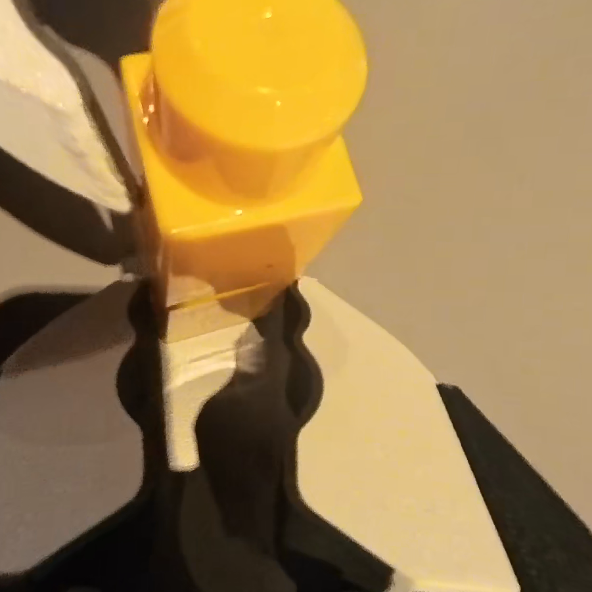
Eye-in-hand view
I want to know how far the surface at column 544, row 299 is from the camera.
0.177 m
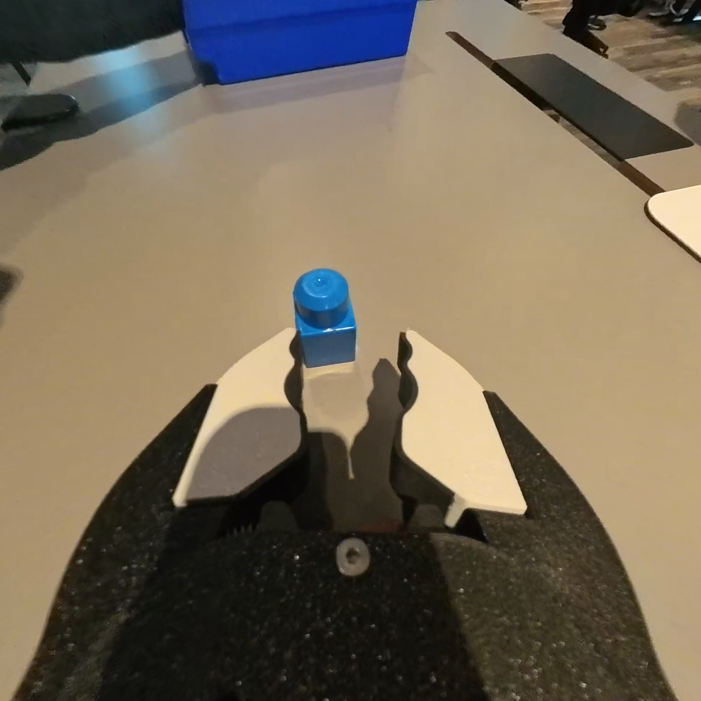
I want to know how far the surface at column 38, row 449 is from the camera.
0.159 m
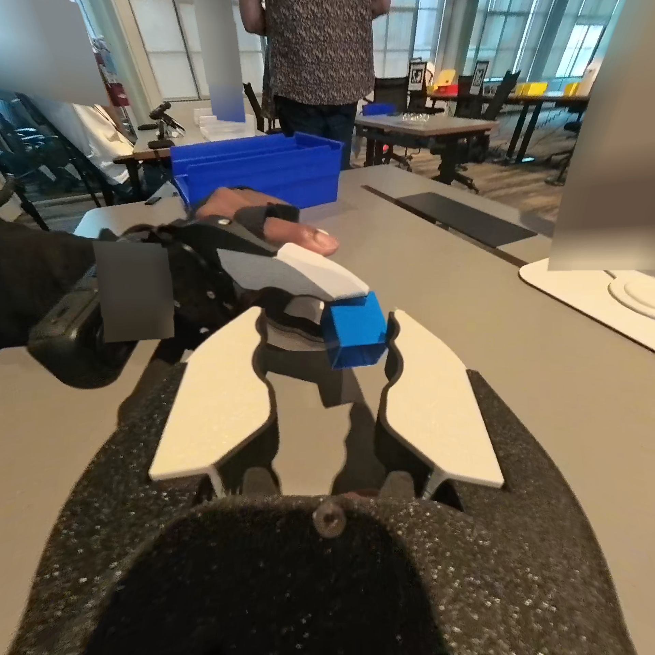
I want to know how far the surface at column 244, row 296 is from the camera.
0.200 m
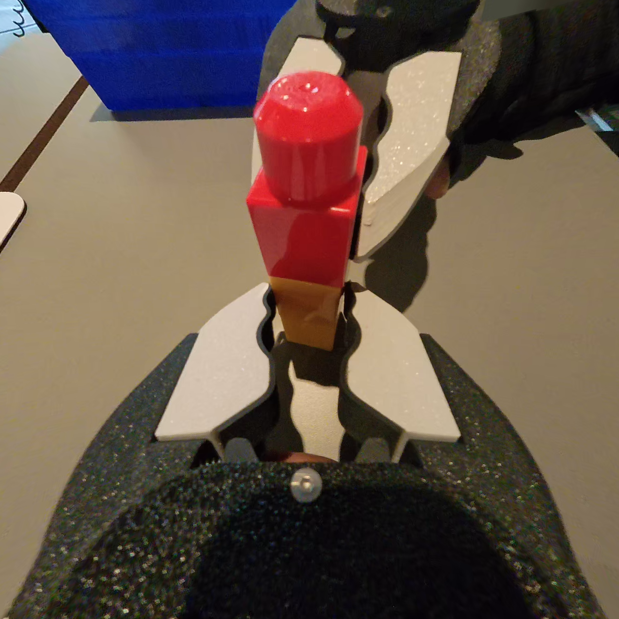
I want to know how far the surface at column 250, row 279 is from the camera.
0.197 m
